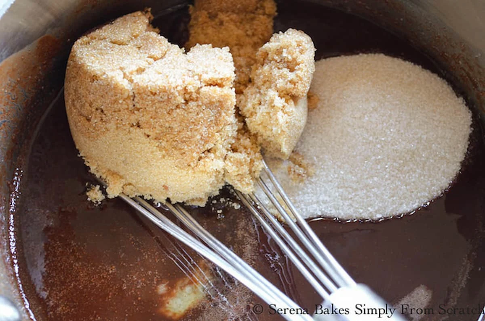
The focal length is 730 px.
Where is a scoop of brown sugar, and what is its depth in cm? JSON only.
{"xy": [150, 110], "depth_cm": 27.0}
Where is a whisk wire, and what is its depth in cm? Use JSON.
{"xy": [307, 233], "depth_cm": 28.3}
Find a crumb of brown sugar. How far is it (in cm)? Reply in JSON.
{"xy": [279, 91], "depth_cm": 28.1}
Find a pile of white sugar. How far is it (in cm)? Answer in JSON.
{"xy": [376, 139], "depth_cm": 30.2}
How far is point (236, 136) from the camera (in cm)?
28.8
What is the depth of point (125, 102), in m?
0.270
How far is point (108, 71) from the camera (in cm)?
26.9
